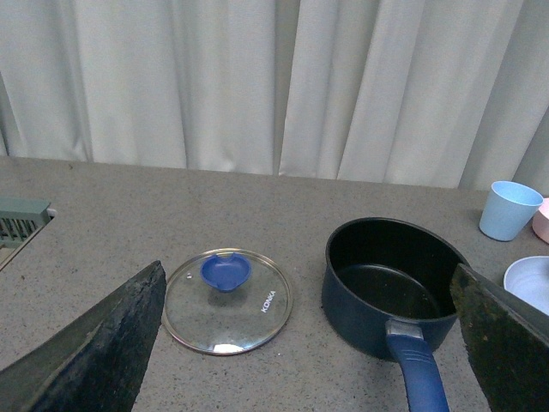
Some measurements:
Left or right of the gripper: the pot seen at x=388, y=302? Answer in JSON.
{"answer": "right"}
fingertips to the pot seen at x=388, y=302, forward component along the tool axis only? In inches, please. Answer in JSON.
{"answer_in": 9.7}
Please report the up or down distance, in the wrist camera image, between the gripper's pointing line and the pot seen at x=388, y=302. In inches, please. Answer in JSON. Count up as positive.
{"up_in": -10.2}
